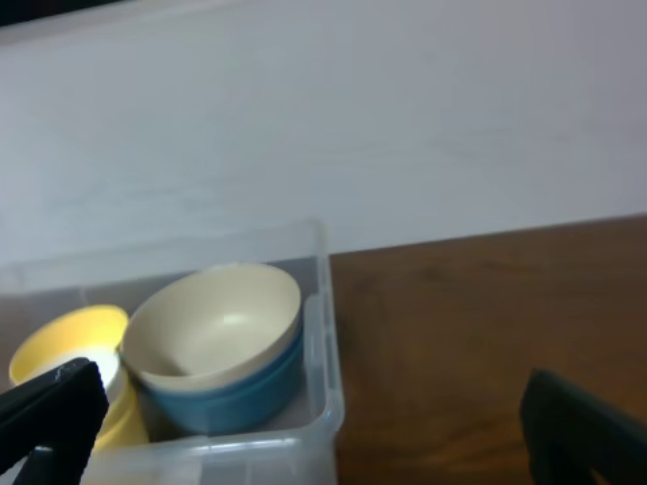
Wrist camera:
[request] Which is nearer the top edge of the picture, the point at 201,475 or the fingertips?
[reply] the fingertips
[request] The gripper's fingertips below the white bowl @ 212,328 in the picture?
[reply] yes
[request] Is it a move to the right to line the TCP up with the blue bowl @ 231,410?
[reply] no
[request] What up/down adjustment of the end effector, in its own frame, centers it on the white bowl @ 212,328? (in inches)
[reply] 7.7 inches down
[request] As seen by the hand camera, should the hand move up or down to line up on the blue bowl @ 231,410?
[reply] down
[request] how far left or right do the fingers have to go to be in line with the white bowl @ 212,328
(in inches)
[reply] 3.9 inches to the left
